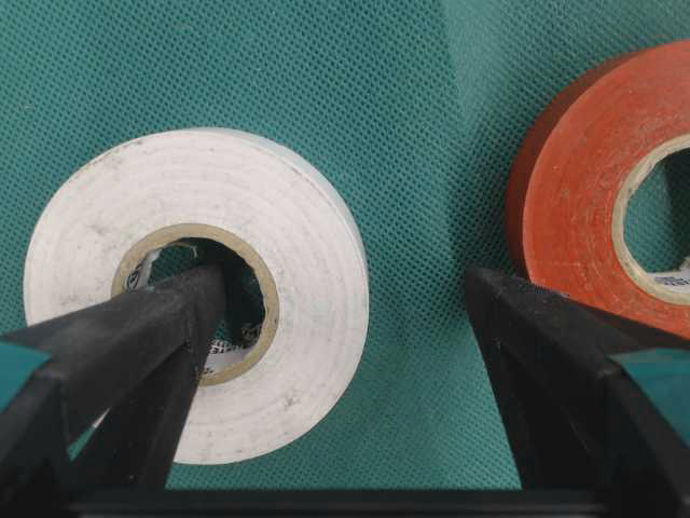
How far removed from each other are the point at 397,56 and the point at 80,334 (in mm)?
93

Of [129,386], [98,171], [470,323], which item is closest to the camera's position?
[129,386]

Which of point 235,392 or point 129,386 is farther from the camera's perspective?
point 235,392

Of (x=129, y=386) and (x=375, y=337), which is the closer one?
(x=129, y=386)

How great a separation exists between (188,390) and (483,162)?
8.5 centimetres

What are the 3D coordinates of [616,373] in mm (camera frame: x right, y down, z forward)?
(39, 17, 95)

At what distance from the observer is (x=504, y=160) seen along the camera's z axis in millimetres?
162

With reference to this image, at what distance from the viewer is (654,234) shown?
0.163 metres

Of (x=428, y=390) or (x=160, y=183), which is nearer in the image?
(x=160, y=183)

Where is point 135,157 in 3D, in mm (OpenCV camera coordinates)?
(-42, -21, 146)

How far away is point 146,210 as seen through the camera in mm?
149

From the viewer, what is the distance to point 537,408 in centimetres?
13.3

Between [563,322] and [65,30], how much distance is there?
0.417 feet

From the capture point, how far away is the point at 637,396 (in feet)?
0.296

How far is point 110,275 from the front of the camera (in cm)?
15.2

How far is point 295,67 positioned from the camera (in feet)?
0.521

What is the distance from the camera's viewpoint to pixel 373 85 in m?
0.159

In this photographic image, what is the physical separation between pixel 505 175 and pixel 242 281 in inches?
2.69

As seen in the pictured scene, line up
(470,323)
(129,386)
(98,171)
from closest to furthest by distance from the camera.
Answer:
1. (129,386)
2. (98,171)
3. (470,323)

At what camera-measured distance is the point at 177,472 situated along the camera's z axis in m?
0.182

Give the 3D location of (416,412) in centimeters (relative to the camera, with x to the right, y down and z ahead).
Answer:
(2.1, 4.1, 17.6)

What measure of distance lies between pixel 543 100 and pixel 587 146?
21 millimetres
